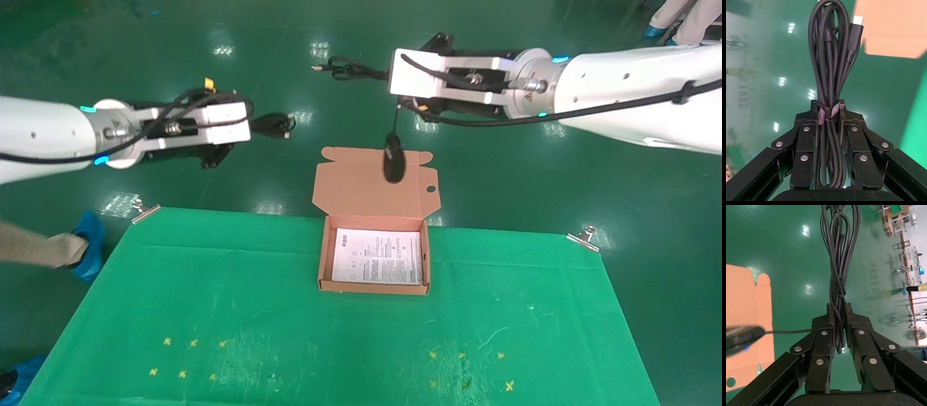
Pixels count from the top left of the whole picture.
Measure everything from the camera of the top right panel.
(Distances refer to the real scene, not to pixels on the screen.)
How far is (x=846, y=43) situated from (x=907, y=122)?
37.0cm

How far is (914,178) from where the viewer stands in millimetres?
86

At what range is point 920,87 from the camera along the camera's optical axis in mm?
424

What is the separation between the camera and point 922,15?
1.306ft

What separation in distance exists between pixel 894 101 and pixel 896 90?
30 mm

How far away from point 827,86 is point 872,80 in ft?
1.280

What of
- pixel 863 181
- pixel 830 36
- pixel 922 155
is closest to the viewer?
pixel 863 181

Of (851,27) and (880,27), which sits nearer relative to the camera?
(851,27)

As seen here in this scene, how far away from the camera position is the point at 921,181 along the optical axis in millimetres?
84

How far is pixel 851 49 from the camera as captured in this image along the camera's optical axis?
5.67 inches

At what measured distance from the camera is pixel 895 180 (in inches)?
3.85

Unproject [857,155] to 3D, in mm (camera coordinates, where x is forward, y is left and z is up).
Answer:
(97, -16, -29)

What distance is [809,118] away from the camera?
141 millimetres

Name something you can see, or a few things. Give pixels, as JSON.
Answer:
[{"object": "cable", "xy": [830, 80]}]

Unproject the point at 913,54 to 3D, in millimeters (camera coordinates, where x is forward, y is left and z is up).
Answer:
(421, -197, 105)

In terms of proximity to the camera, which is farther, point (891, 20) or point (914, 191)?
point (891, 20)

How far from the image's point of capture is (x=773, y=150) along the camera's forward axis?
10.2cm

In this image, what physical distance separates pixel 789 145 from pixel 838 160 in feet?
0.180
